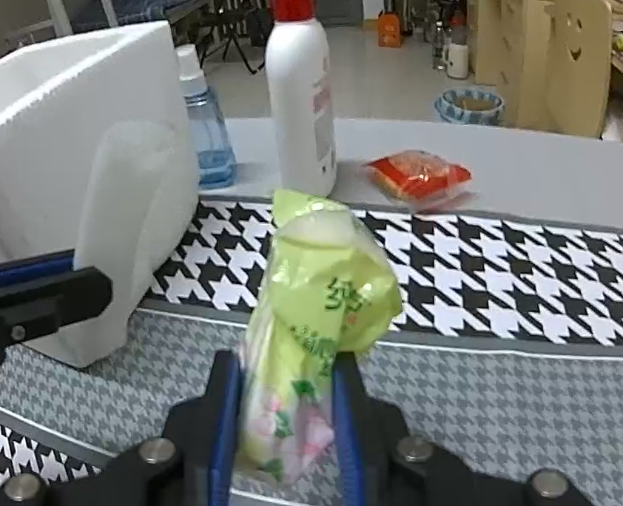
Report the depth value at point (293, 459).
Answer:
106 millimetres.
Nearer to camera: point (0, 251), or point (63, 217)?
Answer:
Point (0, 251).
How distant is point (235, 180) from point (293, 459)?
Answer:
323 millimetres.
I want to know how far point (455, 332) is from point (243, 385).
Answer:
182 millimetres.
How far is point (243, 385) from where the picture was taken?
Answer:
109 millimetres.
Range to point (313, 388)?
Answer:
109 millimetres.
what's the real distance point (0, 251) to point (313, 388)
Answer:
170 millimetres.
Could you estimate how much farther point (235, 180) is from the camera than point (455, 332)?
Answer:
142 millimetres.
